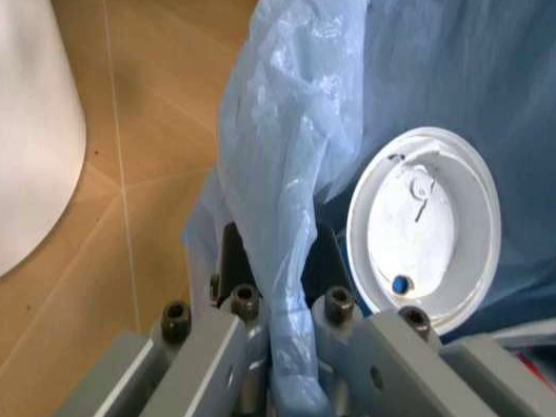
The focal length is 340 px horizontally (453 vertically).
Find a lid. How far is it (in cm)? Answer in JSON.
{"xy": [422, 219], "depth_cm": 19.9}
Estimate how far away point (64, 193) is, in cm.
45.9
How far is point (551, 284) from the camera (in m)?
0.181
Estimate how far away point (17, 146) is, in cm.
35.8
